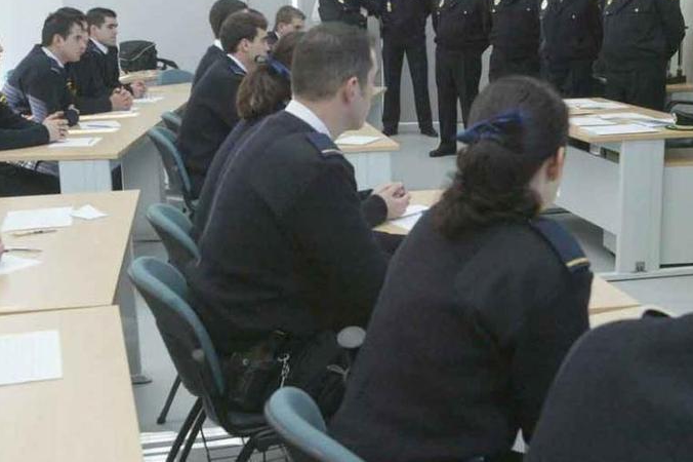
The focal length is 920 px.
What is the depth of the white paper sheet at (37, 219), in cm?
305.7
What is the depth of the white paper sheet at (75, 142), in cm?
454.3
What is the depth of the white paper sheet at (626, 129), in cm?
467.2
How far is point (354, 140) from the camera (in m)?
4.410
